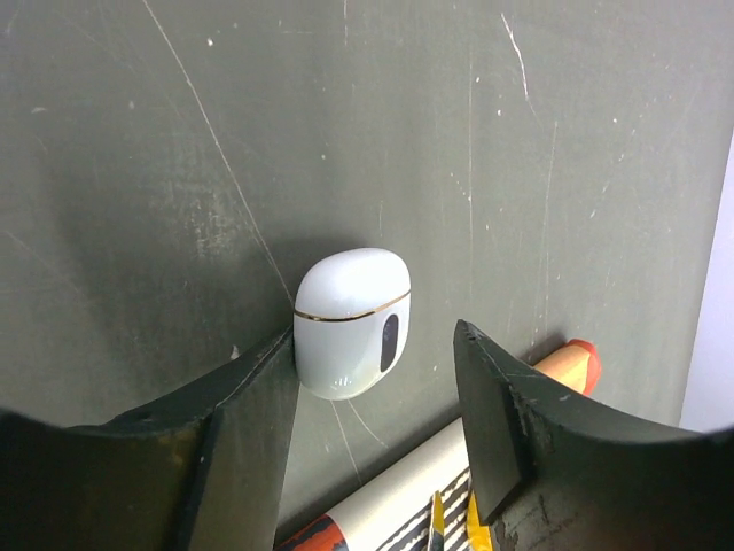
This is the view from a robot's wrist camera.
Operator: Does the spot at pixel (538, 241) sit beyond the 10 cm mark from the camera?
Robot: yes
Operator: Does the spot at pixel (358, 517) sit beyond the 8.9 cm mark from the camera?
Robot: yes
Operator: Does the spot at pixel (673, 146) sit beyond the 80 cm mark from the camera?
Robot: no
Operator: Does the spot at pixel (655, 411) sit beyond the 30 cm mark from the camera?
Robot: yes
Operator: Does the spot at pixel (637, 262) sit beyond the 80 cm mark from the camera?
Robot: no
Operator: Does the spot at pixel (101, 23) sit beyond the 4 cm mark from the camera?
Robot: yes
